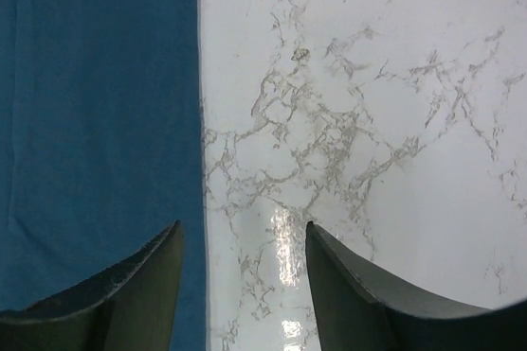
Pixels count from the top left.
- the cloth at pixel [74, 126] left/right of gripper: left
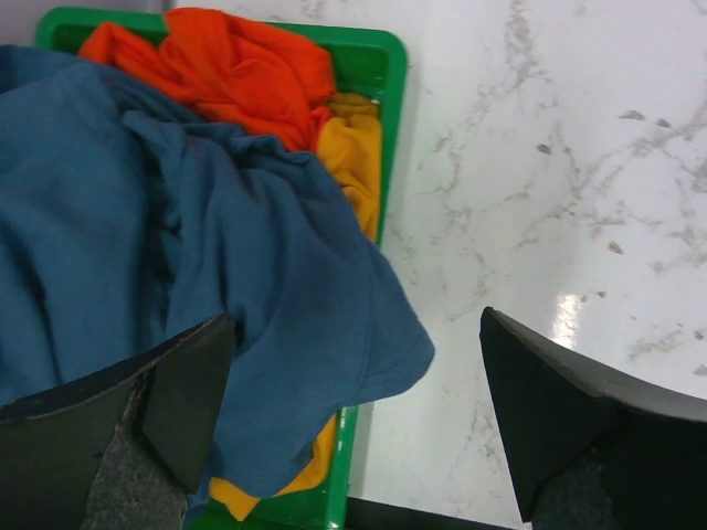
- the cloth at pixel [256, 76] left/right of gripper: left
